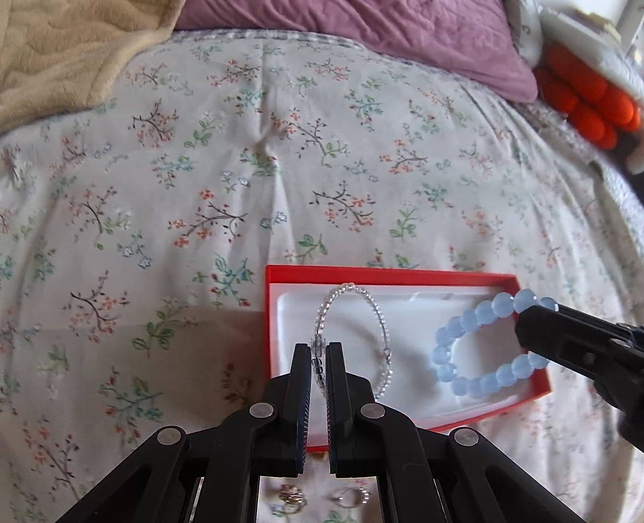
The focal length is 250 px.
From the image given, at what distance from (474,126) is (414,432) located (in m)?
0.411

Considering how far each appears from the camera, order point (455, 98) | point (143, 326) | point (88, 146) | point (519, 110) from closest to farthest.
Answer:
1. point (143, 326)
2. point (88, 146)
3. point (455, 98)
4. point (519, 110)

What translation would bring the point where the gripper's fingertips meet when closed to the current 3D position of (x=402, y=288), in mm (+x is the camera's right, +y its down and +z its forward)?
(50, -24, 49)

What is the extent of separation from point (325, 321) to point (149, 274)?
128 mm

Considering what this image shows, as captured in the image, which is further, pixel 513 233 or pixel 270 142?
pixel 513 233

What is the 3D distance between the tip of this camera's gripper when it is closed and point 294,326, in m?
0.031

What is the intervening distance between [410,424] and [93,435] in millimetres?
187

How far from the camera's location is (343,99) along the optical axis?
0.292 metres

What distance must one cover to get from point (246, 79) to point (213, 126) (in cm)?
7.1

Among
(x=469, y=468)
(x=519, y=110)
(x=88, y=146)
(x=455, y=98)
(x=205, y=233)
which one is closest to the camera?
(x=469, y=468)

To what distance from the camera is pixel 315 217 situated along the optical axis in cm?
23.9

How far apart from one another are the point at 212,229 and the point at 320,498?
200 millimetres

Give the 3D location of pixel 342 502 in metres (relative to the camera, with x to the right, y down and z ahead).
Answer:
(0.013, 0.145, 0.143)

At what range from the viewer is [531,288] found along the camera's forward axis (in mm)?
257

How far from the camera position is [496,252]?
26.6cm

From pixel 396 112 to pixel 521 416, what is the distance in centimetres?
34.3

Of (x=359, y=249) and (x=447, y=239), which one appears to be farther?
(x=447, y=239)

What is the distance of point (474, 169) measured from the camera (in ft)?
1.046

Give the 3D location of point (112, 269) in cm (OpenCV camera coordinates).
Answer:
(-15.4, -0.1, 17.8)

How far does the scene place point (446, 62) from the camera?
1.480 feet

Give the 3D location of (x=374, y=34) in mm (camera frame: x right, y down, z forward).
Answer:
(96, -435, 412)

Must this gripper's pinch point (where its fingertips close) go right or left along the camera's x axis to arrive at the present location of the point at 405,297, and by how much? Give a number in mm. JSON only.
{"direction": "right", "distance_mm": 53}

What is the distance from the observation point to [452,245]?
260 mm

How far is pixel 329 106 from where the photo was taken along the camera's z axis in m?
0.286

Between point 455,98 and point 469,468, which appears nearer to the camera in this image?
point 469,468

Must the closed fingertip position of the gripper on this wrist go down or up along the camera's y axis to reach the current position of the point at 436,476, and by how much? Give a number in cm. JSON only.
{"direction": "down", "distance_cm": 2.0}

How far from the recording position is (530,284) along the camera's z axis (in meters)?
0.260
